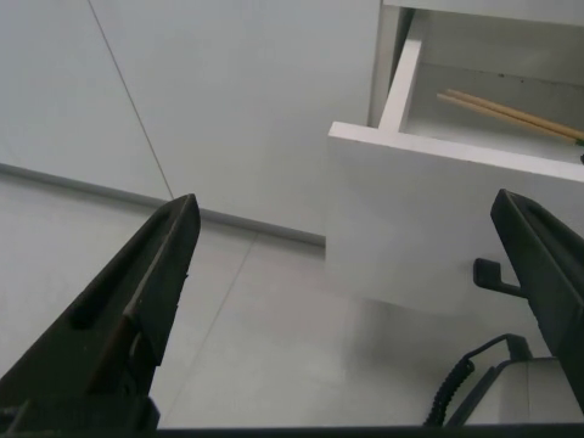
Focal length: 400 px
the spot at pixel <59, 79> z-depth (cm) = 65.5
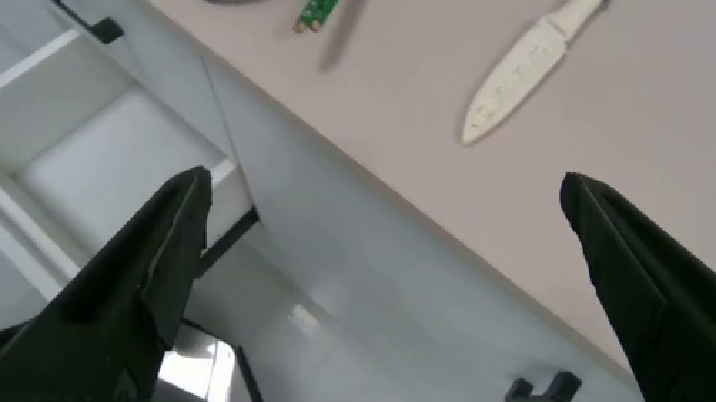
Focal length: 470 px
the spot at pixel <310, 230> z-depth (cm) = 51.4
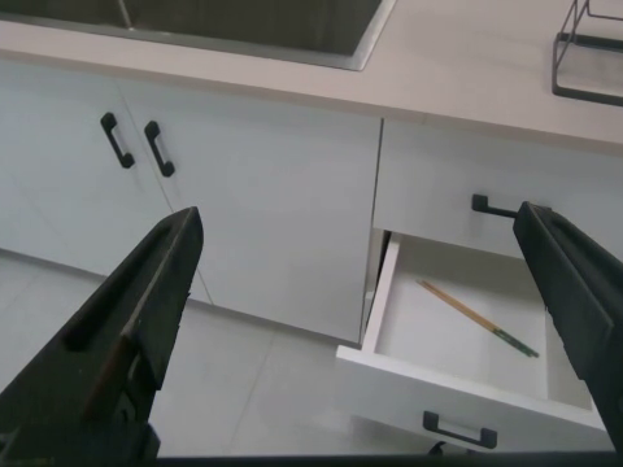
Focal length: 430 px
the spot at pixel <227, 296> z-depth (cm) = 98.7
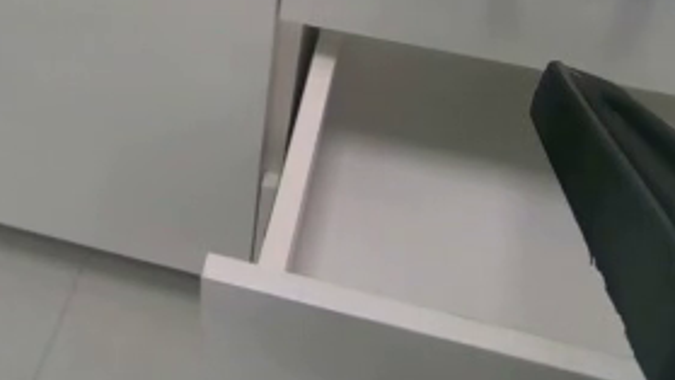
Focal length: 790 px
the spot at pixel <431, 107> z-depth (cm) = 79.9
